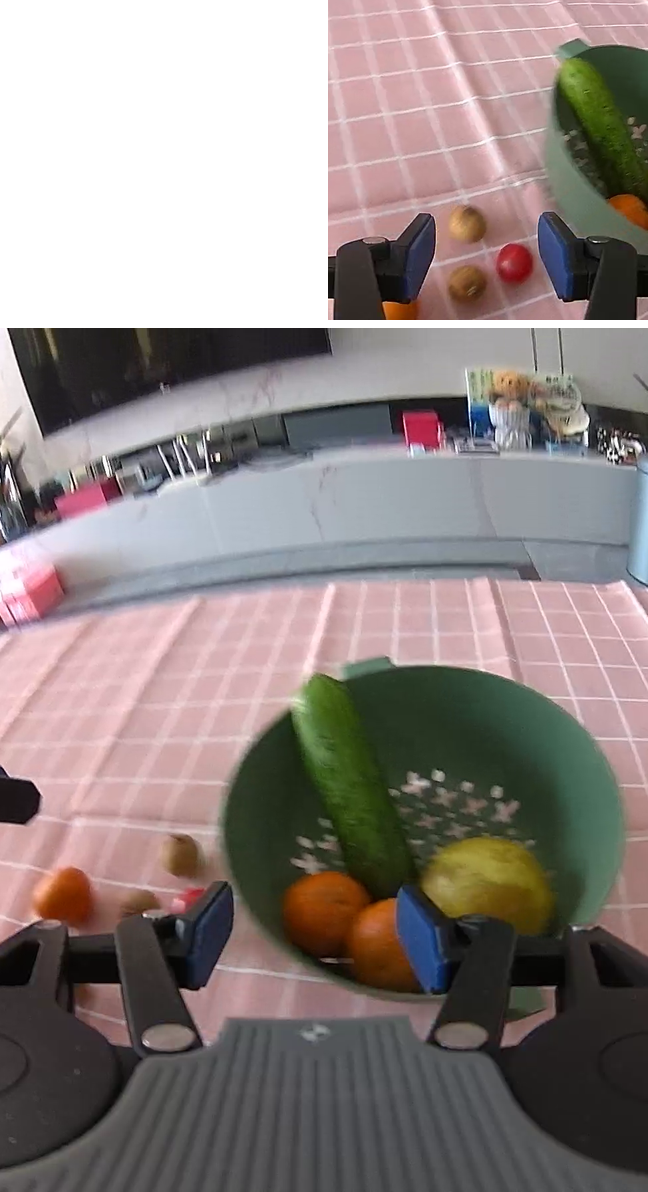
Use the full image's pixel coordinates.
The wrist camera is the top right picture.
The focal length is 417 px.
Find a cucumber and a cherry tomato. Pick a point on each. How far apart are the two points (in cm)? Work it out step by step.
Cucumber: at (601, 129), depth ≈ 29.5 cm
Cherry tomato: at (515, 263), depth ≈ 27.4 cm
Offset in the image plane ≈ 11.2 cm
Depth offset = 29.5 − 27.4 = 2.1 cm
Distance = √(offset in the image plane² + depth offset²) = √(11.2² + 2.1²) = 11.4 cm
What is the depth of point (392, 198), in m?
0.304
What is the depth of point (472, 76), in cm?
40.4
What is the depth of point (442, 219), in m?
0.303
